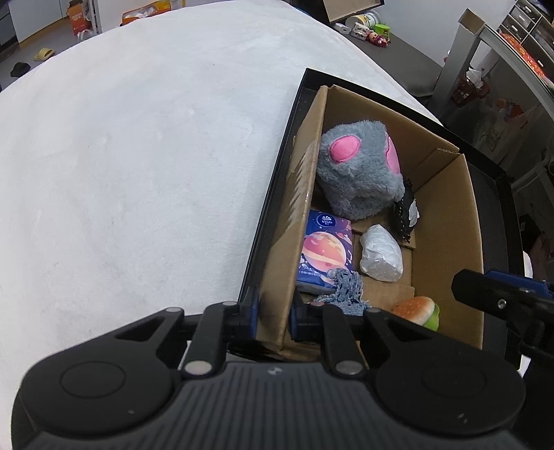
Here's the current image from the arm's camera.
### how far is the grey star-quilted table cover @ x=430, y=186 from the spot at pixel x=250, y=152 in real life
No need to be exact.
No grey star-quilted table cover in view, so I can't say.

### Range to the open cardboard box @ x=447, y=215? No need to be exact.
20 centimeters

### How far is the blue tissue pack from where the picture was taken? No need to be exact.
19 centimeters

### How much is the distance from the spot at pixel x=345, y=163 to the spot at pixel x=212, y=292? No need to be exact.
14 centimeters

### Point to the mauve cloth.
This image doesn't seem to have a mauve cloth in it.

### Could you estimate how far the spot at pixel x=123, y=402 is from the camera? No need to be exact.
4 centimeters

